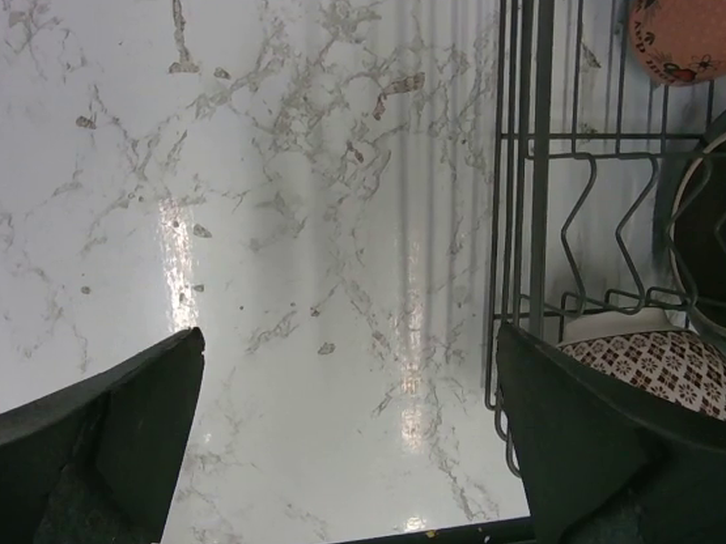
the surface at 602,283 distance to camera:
35 cm
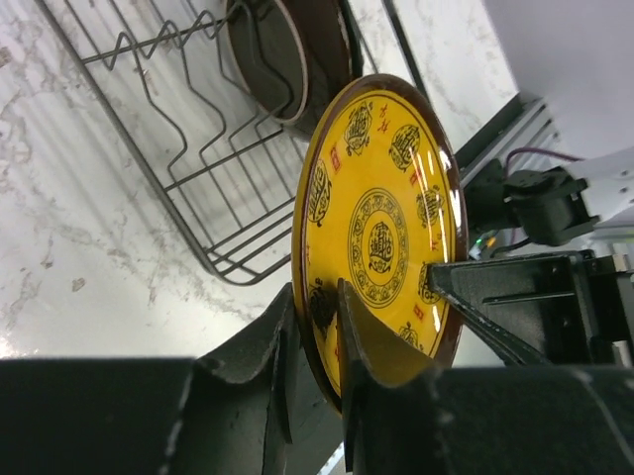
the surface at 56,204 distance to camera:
29 cm
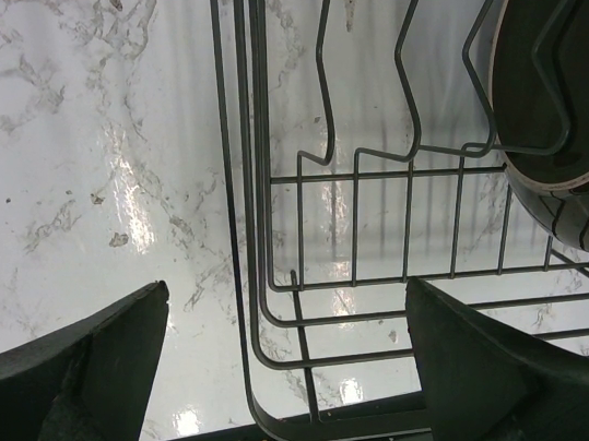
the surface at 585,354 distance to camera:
31 cm
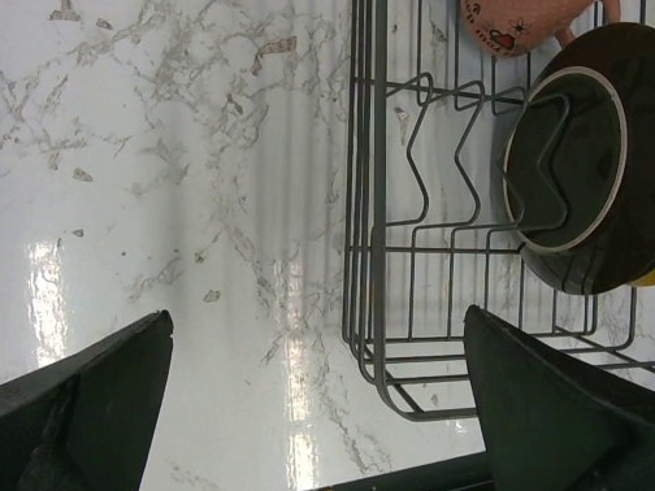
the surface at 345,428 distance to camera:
35 cm
